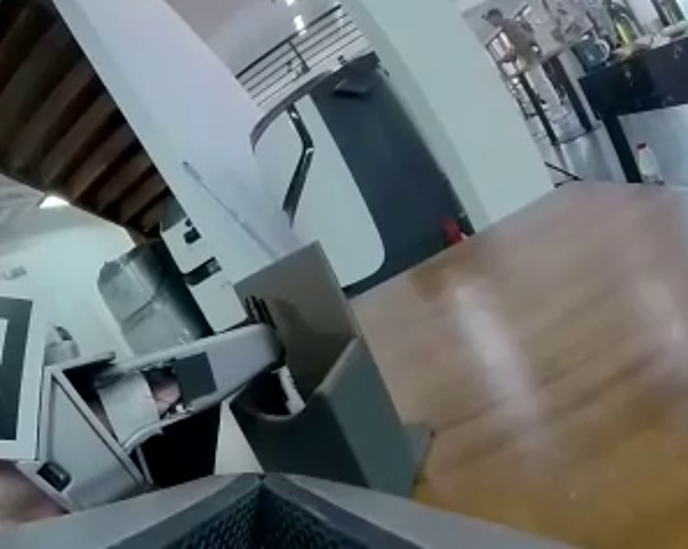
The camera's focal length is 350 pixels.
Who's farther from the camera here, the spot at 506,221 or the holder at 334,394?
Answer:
I think the spot at 506,221.
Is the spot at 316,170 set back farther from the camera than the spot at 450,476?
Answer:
Yep
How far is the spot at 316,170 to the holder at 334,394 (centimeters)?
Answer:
roughly 129.2 centimetres
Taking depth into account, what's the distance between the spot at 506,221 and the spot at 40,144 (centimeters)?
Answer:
Looks like 268.3 centimetres.
